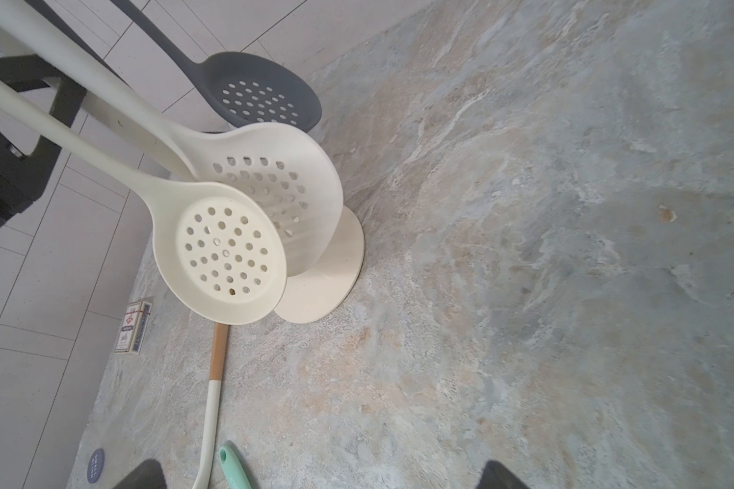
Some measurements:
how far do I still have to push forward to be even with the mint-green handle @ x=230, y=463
I'd say 17.8 cm.

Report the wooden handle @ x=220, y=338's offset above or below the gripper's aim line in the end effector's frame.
Shift 16.5 cm down.

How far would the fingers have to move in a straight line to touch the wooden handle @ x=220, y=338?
Roughly 36.3 cm.

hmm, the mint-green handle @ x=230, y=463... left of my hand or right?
The mint-green handle @ x=230, y=463? left.

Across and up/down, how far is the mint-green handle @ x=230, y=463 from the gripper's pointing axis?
It's 9.7 cm left and 23.3 cm down.

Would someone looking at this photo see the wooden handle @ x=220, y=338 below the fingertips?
No.

